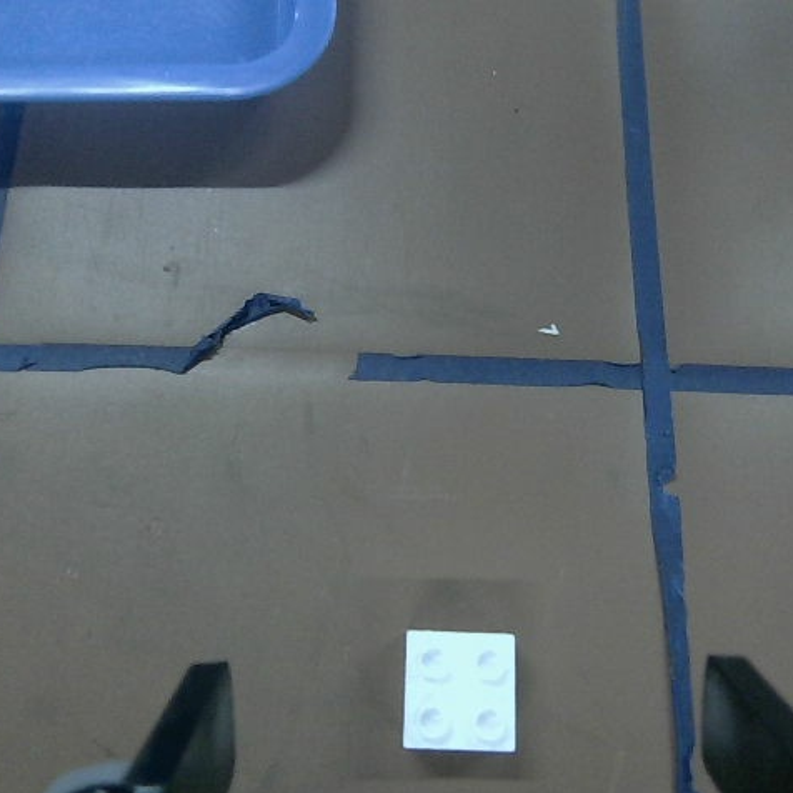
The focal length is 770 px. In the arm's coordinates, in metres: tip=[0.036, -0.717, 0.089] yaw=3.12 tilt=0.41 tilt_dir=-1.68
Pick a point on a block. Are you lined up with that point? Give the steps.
Block: pixel (460, 673)
Where the gripper would land: (443, 675)
Error right in the picture ≈ 0.005 m
Error up in the picture ≈ 0.000 m
Picture right, in the arm's axes = (cos(yaw), sin(yaw)) = (cos(3.12), sin(3.12)) = (-1.000, 0.022)
Picture up, in the arm's axes = (-sin(yaw), cos(yaw)) = (-0.022, -1.000)
Move = error right * picture right + error up * picture up = 0.005 * (-1.000, 0.022) + 0.000 * (-0.022, -1.000) = (-0.005, 0.000) m
New position = tip + move = (0.036, -0.717) + (-0.005, 0.000) = (0.031, -0.717) m
Length of the move = sqrt((-0.005)^2 + 0.000^2) = 0.005 m
Lined up (within 0.02 m)? 0.005 < 0.02, so yes
